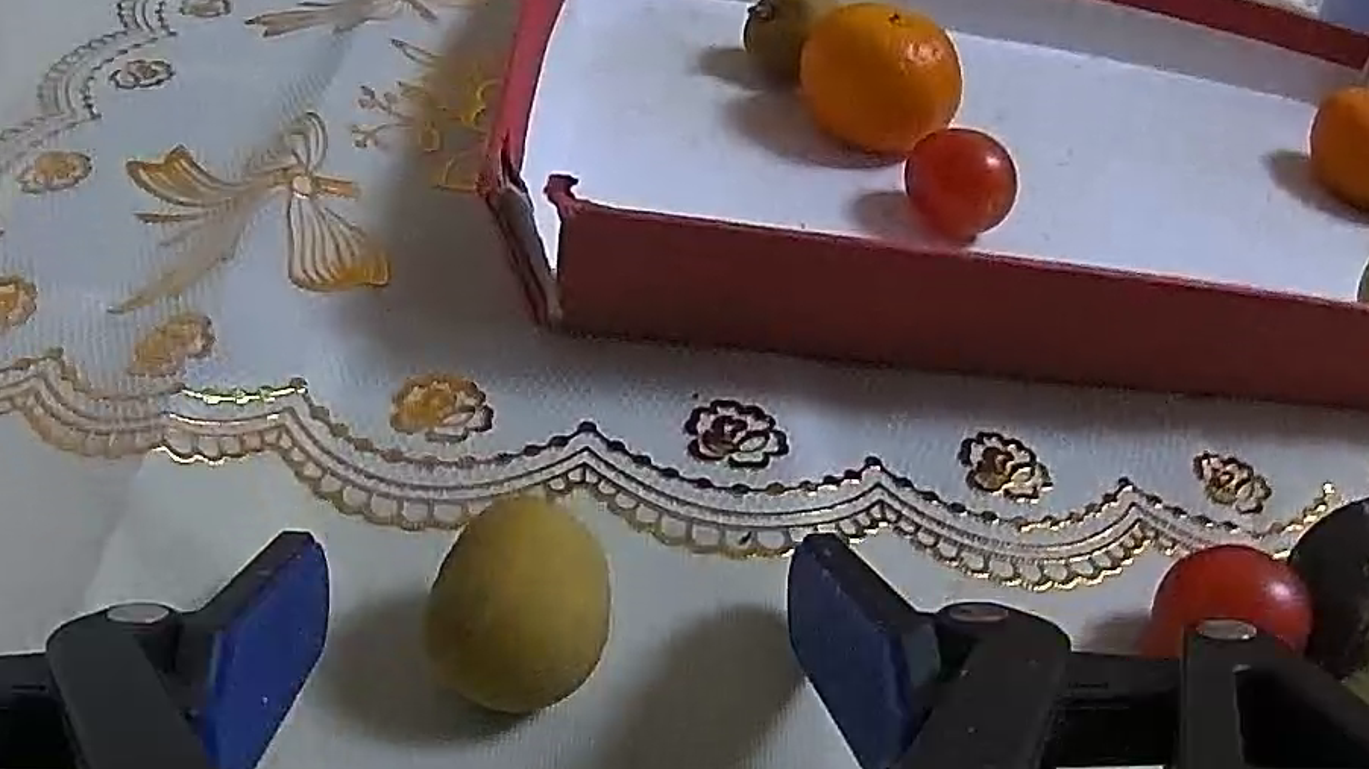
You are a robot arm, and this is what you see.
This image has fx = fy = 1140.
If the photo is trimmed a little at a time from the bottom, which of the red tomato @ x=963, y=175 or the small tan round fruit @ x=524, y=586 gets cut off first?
The small tan round fruit

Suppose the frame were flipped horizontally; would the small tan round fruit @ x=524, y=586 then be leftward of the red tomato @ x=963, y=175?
No

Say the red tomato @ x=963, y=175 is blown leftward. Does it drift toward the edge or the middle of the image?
The middle

